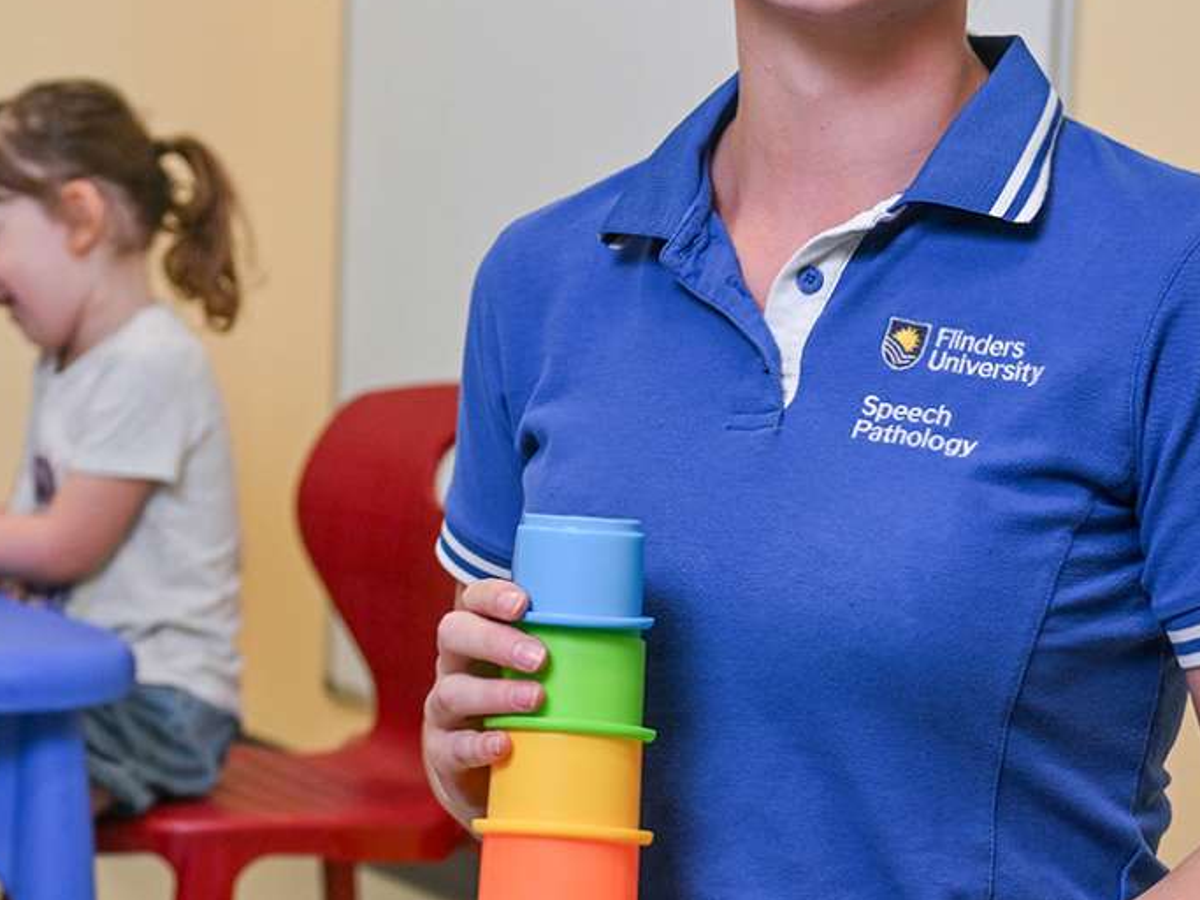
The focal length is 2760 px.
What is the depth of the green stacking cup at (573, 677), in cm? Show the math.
Opposite edges: (495, 720), (645, 721)
Real span ~ 6.7 cm
Apparent span = sqrt((645 - 495)**2 + (721 - 720)**2) = 150 px
Depth = focal length * real span / apparent span = 2760 * 6.7 / 150 = 123.3 cm
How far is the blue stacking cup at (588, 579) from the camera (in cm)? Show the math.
Opposite edges: (511, 572), (644, 572)
Real span ~ 5.9 cm
Apparent span = 644 - 511 = 133 px
Depth = focal length * real span / apparent span = 2760 * 5.9 / 133 = 122.4 cm
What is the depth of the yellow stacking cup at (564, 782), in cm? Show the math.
Opposite edges: (490, 779), (641, 791)
Real span ~ 6.7 cm
Apparent span = sqrt((641 - 490)**2 + (791 - 779)**2) = 151 px
Depth = focal length * real span / apparent span = 2760 * 6.7 / 151 = 122.5 cm
